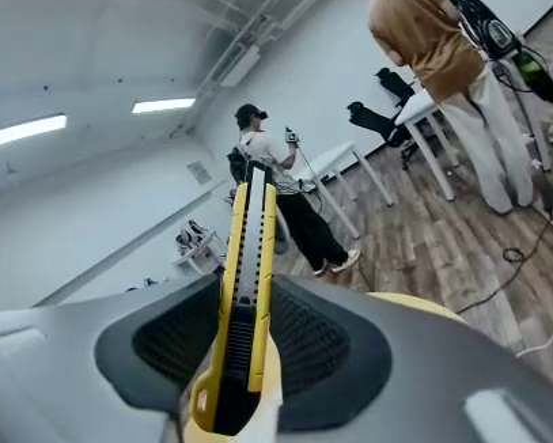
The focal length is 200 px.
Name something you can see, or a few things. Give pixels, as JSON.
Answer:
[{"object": "knife", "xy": [246, 271]}]

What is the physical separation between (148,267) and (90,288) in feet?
2.874

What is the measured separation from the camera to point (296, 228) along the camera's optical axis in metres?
1.589

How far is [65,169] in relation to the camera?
6.458 ft

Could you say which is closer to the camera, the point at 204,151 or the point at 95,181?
the point at 95,181

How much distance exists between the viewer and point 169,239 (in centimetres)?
308.7

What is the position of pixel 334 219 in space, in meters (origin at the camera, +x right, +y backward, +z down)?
(0.677, -2.395, -0.013)

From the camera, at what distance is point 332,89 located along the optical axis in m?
2.810

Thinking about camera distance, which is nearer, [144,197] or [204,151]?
[144,197]

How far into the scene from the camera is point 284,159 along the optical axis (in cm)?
137.5

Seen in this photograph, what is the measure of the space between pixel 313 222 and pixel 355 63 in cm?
268.8

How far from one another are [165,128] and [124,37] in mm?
2112

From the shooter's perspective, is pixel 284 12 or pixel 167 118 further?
pixel 167 118

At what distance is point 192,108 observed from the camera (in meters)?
3.312

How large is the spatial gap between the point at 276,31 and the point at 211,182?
3.073m

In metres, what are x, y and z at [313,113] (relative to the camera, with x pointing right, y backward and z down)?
(0.664, -3.142, -1.788)

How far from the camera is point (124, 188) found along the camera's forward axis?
2658 mm

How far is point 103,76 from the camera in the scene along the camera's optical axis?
155.1cm
